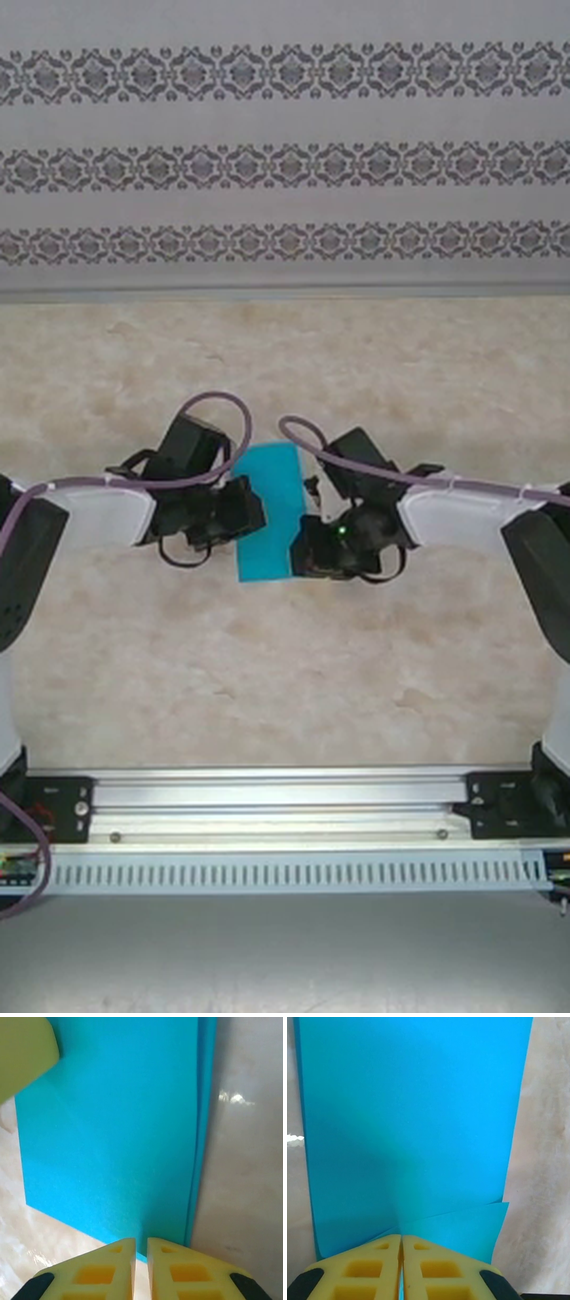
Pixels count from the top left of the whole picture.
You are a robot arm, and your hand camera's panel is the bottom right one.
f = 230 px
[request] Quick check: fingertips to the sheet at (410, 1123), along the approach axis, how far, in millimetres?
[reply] 17mm
